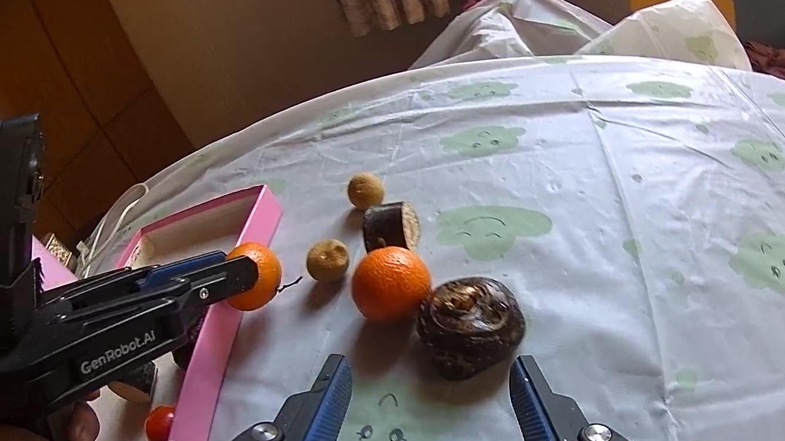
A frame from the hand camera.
If the robot grabbed at the view's centre and missed the pink tray at 189,232, which way should the next attempt move, right or left?

left

With the least rotation, the arm should get the pink tray at 189,232 off the edge of the image. Should the camera yaw left or right?

right

